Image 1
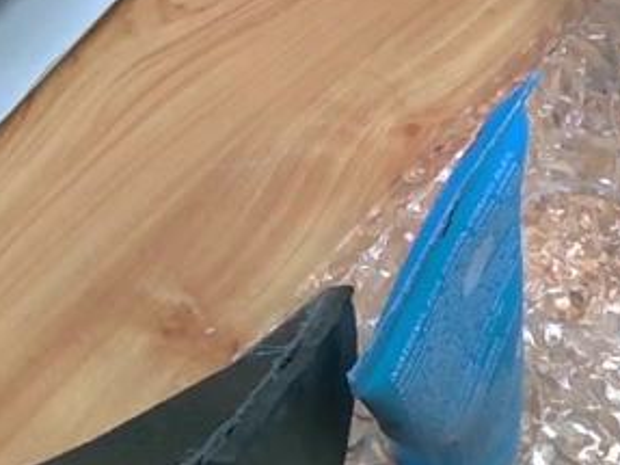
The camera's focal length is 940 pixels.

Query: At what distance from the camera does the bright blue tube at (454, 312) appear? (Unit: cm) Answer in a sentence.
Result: The picture puts the bright blue tube at (454, 312) at a depth of 11.9 centimetres.
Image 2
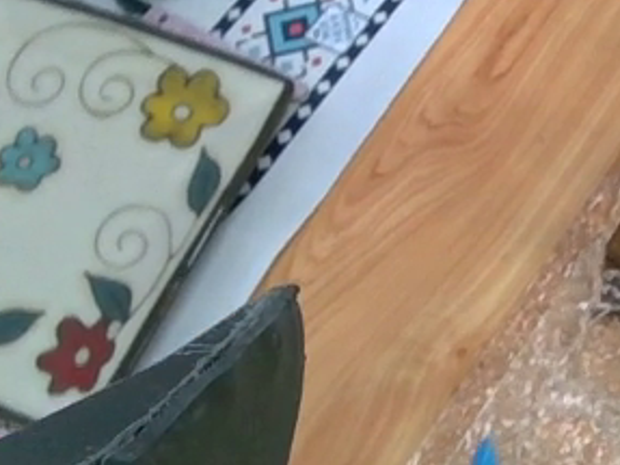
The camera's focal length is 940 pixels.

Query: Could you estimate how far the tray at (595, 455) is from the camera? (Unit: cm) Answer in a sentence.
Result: From where the picture was taken, the tray at (595, 455) is about 34.4 centimetres away.
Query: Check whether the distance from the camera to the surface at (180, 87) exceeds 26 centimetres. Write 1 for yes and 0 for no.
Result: 1
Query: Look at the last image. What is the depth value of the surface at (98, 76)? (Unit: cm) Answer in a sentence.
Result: The surface at (98, 76) appears at a camera distance of 55.0 centimetres.
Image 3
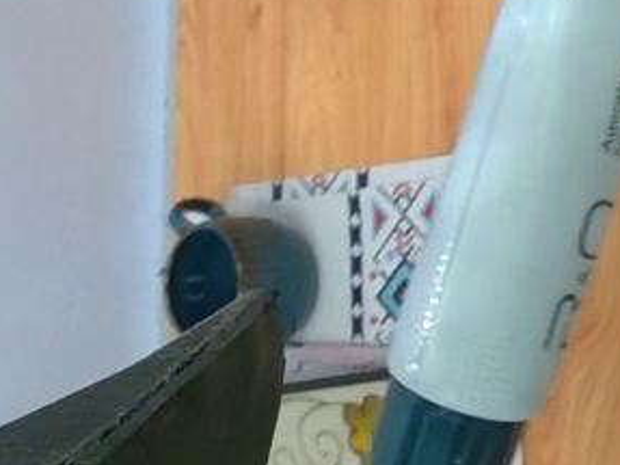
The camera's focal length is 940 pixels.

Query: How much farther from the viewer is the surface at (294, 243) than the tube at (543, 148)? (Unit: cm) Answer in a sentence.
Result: The surface at (294, 243) is farther from the camera than the tube at (543, 148) by 44.5 centimetres.
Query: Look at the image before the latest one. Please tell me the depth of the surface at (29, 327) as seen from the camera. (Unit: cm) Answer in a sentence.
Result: The z-distance from the camera to the surface at (29, 327) is 49.2 centimetres.
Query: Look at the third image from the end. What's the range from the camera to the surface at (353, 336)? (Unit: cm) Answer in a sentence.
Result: By my estimate, the surface at (353, 336) is 13.6 centimetres from the camera.
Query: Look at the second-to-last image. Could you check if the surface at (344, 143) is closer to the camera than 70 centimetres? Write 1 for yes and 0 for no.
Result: 1
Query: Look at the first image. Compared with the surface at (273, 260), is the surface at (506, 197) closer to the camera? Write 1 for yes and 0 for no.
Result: 1
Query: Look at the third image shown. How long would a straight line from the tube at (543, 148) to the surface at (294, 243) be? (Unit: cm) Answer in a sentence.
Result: From the tube at (543, 148) to the surface at (294, 243) it is 44.8 centimetres.
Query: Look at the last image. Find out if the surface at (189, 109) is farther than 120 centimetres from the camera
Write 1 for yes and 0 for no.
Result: 0
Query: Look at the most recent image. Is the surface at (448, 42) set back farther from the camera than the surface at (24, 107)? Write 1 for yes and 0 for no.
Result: 0
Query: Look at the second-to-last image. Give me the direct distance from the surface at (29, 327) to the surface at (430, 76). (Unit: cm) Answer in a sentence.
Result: The surface at (29, 327) and the surface at (430, 76) are 24.0 centimetres apart.
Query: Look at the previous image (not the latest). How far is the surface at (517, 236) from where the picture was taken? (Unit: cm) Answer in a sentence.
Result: The z-distance from the camera to the surface at (517, 236) is 46.3 centimetres.
